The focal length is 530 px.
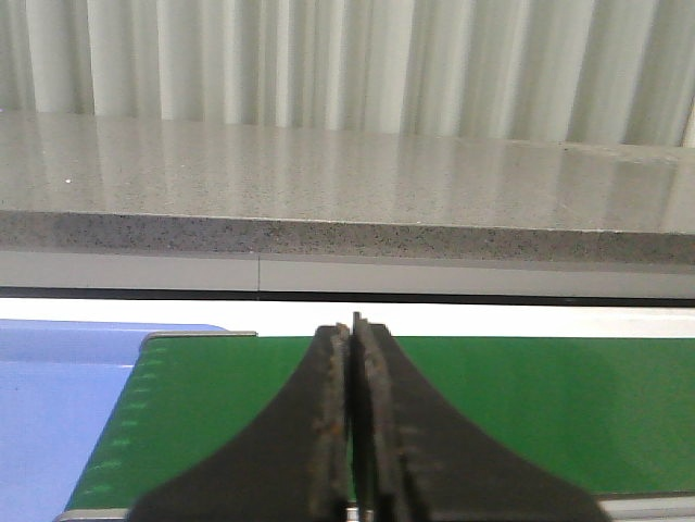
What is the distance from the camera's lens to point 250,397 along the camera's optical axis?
0.32 metres

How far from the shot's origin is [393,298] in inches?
24.01

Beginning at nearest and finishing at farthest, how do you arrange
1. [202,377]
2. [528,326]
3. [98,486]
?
[98,486], [202,377], [528,326]

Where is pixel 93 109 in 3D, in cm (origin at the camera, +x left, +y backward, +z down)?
(49.7, -104.8, -24.9)

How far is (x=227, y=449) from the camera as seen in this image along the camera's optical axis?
7.0cm

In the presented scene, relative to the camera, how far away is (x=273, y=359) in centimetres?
35.9

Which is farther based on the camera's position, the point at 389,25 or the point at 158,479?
the point at 389,25

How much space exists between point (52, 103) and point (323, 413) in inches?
45.12

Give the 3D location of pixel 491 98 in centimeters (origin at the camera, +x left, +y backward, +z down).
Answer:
(-28.3, -105.8, -27.4)

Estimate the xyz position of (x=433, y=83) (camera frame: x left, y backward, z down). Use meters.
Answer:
(-0.167, -1.044, -0.300)

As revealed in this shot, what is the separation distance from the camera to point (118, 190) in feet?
2.00

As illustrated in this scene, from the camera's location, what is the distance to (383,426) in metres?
0.08

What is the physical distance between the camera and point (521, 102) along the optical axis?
1070mm

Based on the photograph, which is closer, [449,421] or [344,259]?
[449,421]

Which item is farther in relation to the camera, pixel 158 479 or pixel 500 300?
pixel 500 300

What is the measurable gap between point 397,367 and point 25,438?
0.37 m

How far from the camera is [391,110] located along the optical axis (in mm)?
1041

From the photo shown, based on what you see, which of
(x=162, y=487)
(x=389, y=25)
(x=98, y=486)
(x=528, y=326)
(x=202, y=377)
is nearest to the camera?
(x=162, y=487)

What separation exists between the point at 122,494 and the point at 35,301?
1.228 feet

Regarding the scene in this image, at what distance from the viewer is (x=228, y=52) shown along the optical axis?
1.01m

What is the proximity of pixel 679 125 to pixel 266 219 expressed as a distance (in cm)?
98.6

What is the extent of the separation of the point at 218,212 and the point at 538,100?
0.77 metres
